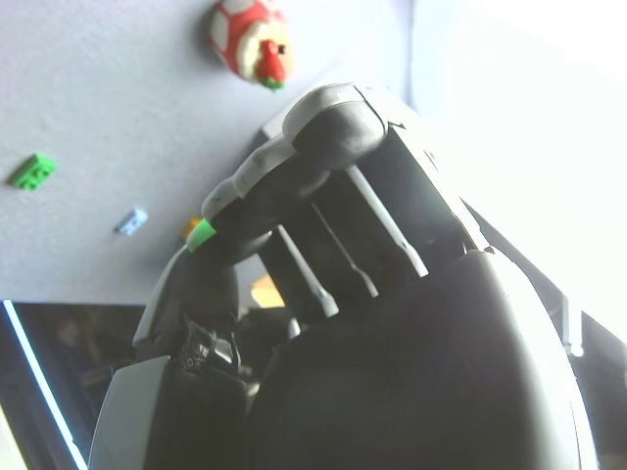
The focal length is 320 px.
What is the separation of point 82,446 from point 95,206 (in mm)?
429

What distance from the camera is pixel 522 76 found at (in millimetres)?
392

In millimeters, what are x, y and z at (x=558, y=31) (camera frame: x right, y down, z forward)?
(227, -222, 321)

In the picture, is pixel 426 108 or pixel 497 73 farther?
pixel 426 108

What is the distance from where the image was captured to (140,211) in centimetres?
38.1

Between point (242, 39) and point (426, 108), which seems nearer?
point (242, 39)

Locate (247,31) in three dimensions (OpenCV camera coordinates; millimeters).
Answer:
(-71, -176, 258)

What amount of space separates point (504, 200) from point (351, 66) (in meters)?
0.382

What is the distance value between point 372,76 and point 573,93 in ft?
0.850

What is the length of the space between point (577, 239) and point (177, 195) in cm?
63.2

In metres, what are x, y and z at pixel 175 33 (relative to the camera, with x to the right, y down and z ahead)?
(-0.131, -0.178, 0.262)

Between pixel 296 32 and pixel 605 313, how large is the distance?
2.383 feet

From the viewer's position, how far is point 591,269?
0.572 m

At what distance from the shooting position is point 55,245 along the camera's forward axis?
341mm

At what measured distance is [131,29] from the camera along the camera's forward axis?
0.239 m

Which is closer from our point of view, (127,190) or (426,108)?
(127,190)

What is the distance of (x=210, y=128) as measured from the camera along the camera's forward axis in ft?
1.179

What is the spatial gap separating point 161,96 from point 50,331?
1.934ft

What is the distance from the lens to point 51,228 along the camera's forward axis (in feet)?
1.056

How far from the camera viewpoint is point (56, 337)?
619 mm

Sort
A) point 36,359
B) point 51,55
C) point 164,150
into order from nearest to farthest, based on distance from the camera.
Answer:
point 51,55 < point 164,150 < point 36,359

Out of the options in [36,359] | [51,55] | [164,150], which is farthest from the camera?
[36,359]

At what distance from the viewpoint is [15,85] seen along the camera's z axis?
21.7 centimetres
